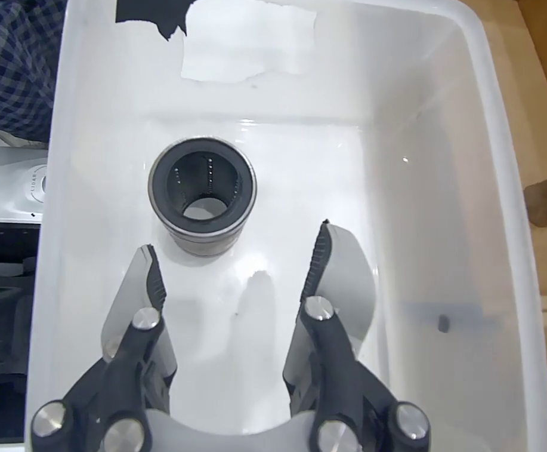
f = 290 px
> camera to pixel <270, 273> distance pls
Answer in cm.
19.9 cm
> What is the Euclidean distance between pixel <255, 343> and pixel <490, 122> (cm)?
17.6 cm
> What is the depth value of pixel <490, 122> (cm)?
13.8 cm
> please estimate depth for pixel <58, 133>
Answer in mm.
98 mm
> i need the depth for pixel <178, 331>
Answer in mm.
177 mm
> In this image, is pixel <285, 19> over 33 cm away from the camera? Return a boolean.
false
